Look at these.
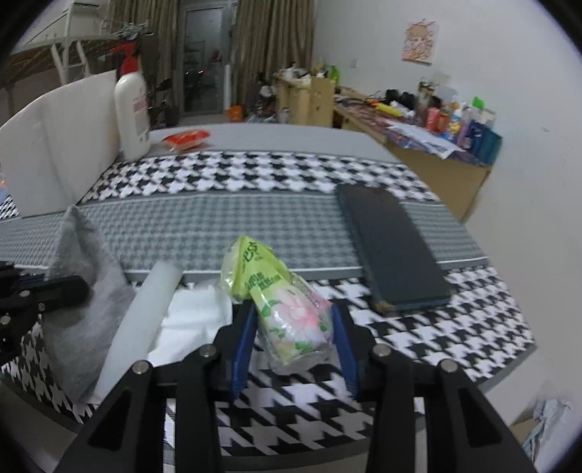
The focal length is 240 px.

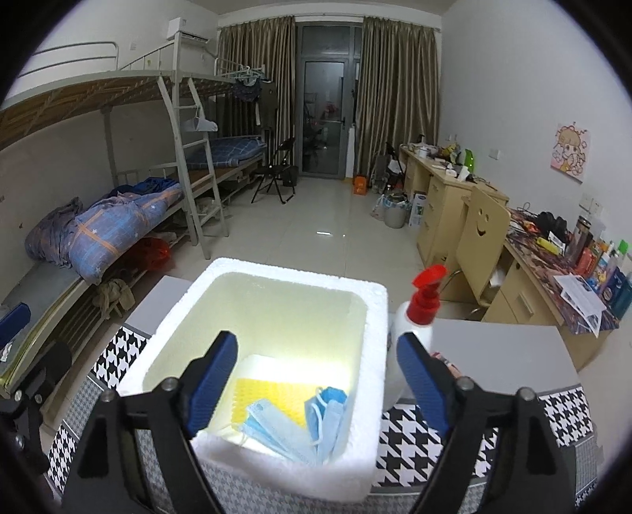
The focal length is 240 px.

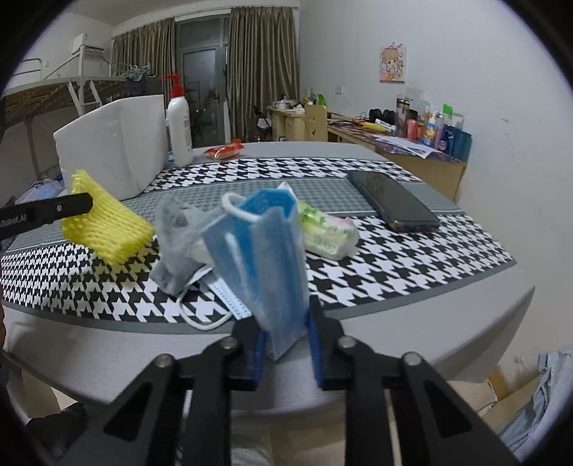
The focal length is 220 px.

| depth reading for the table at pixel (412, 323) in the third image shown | 0.13 meters |
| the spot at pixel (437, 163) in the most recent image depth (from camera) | 0.70 meters |
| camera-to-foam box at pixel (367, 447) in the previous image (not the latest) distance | 0.10 meters |
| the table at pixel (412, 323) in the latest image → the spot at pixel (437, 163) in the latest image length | 0.87 meters |
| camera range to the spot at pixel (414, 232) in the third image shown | 0.22 meters |
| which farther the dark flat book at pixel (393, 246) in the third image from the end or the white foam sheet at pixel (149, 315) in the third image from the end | the dark flat book |
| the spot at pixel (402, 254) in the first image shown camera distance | 0.18 meters |
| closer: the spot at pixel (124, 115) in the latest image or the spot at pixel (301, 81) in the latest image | the spot at pixel (124, 115) in the latest image |
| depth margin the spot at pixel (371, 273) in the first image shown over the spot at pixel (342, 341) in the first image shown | 0.08 meters |
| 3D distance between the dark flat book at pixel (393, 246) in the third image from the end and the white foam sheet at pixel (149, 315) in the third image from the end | 0.19 meters |
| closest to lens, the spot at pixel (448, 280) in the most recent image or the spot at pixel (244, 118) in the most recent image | the spot at pixel (448, 280) in the most recent image |
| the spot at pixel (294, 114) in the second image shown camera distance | 3.06 meters |
